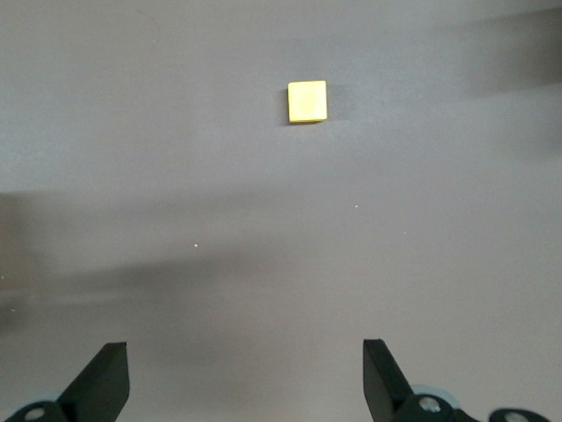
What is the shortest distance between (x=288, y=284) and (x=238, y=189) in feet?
0.53

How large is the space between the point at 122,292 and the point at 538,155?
2.090 ft

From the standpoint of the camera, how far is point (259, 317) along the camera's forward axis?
0.61 meters

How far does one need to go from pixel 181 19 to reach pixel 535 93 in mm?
498

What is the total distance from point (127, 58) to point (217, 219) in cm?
26.0

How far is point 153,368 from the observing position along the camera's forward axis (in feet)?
2.05

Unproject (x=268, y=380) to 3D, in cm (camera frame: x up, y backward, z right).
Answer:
(-26.2, -62.5, -2.0)

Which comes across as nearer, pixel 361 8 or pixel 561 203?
pixel 361 8

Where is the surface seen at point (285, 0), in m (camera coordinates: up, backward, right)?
(0.286, -0.535, 0.006)

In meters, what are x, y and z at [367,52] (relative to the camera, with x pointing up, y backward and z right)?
(0.217, -0.544, 0.118)

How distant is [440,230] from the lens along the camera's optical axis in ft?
1.91

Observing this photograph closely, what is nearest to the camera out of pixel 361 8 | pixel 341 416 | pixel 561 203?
pixel 361 8

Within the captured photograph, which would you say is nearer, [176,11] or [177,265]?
[176,11]

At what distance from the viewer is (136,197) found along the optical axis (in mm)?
582

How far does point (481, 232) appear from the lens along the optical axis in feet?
1.91

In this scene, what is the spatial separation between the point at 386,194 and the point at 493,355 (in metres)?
0.30

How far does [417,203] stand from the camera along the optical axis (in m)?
0.57

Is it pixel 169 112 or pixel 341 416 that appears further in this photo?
pixel 341 416

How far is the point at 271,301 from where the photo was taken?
0.60 meters

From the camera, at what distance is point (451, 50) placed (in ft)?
1.77

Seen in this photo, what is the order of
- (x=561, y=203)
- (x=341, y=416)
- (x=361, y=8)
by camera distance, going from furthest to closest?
(x=341, y=416), (x=561, y=203), (x=361, y=8)

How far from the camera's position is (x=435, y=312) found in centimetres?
60.2

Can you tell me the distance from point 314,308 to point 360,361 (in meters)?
0.11
